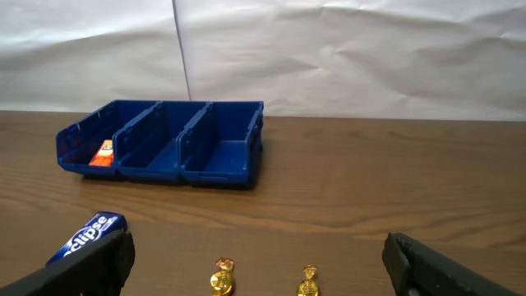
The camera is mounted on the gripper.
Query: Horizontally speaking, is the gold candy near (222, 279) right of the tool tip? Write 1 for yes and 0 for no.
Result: 0
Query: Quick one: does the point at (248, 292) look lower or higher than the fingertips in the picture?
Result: In the picture, the point at (248, 292) appears lower than the fingertips.
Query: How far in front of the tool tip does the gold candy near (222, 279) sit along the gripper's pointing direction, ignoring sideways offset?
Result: 9.5 centimetres ahead.
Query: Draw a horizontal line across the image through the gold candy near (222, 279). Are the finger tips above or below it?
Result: In the image, the finger tips are above the gold candy near (222, 279).
